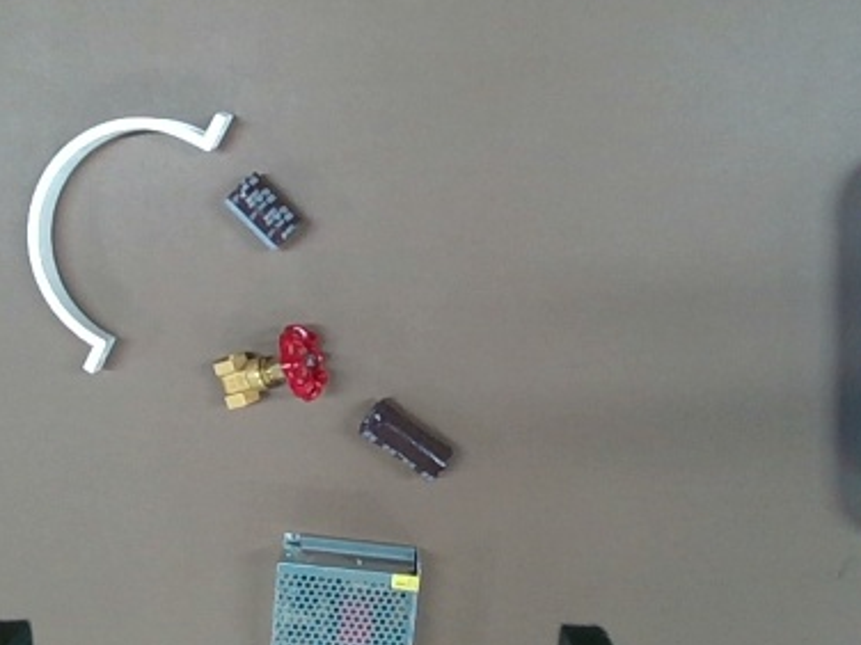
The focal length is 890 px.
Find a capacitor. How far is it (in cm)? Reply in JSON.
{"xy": [406, 435], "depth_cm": 61.0}
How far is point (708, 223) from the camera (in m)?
0.598
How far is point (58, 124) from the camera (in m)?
0.607
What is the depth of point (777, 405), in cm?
61.6
